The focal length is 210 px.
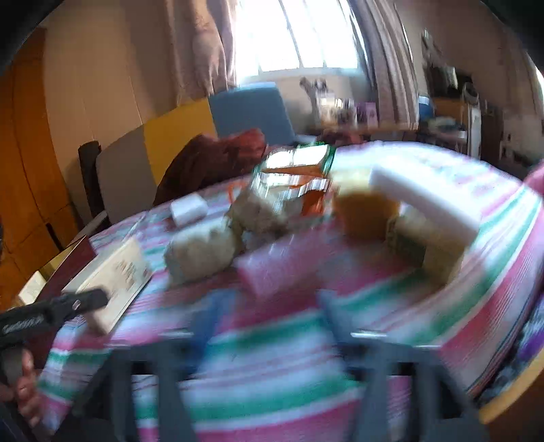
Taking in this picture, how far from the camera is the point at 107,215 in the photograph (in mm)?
919

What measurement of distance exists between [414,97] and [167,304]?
178.6 cm

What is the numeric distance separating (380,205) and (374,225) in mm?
21

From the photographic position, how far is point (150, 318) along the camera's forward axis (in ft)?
0.52

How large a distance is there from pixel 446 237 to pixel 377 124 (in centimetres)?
138.9

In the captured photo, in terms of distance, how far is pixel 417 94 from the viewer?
1.03m

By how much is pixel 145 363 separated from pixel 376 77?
1753mm

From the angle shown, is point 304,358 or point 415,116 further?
point 415,116

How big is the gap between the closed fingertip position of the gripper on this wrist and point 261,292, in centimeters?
2.6

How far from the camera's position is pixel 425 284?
0.403 feet

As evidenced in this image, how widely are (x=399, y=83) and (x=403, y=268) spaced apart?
1614mm

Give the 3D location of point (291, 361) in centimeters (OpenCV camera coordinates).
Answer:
(1.2, 7.2, 10.7)

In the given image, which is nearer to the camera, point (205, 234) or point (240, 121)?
point (205, 234)

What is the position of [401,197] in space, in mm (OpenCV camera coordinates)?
(95, -30, 130)

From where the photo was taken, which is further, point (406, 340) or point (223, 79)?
point (223, 79)

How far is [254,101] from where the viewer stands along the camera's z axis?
2.944 ft

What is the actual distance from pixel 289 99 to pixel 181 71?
70.7cm

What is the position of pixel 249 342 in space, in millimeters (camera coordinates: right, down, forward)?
(-15, 68, 124)

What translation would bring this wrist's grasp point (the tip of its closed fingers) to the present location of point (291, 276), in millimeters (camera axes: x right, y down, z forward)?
(14, -8, 27)

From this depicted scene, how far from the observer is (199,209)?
1.092 ft

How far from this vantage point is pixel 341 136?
543 mm

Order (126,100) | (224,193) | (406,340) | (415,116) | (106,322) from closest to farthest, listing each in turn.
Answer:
(406,340), (106,322), (224,193), (126,100), (415,116)

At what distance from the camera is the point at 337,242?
19.6 centimetres

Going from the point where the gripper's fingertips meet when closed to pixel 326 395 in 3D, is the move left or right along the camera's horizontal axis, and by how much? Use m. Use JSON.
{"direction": "right", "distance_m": 0.028}

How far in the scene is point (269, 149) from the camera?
0.53 meters

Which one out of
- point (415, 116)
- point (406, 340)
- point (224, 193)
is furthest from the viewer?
point (415, 116)

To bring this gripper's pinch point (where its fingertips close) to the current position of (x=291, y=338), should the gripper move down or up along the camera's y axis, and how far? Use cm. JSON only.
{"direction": "down", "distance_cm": 2.7}
